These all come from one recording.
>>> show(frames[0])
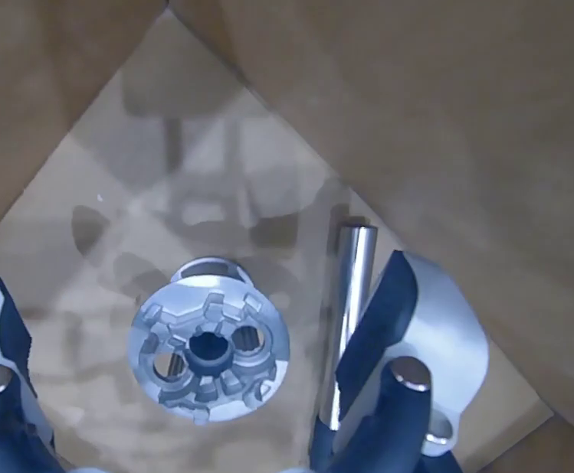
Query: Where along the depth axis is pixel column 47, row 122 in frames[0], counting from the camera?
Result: ~129 mm
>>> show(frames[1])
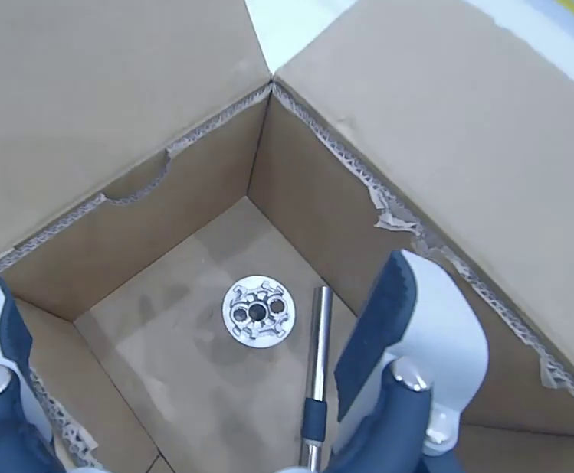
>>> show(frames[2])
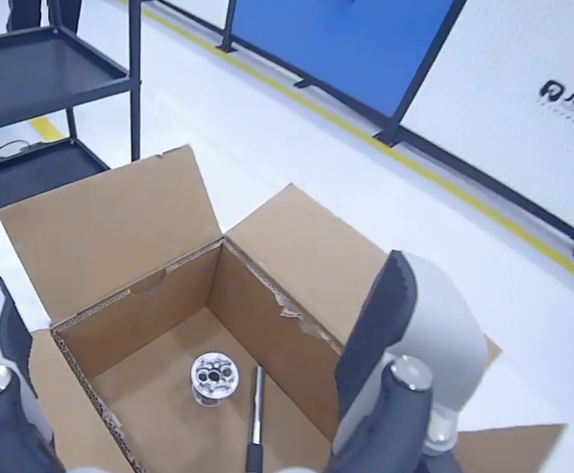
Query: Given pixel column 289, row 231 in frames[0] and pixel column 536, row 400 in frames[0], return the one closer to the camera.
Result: pixel column 289, row 231 in frames[0]
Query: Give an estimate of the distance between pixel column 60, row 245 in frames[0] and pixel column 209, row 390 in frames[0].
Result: ~109 mm
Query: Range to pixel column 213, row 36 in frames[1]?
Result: ~217 mm
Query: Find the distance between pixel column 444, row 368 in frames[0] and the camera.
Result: ~82 mm
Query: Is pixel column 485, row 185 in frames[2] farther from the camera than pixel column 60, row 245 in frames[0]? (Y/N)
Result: Y
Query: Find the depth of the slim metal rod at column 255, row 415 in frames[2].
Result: ~458 mm
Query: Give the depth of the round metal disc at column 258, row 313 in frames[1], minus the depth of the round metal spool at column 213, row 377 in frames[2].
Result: -138 mm
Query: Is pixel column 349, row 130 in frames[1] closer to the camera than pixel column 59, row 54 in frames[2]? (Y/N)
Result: Y
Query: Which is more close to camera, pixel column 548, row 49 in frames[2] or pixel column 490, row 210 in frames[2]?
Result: pixel column 548, row 49 in frames[2]
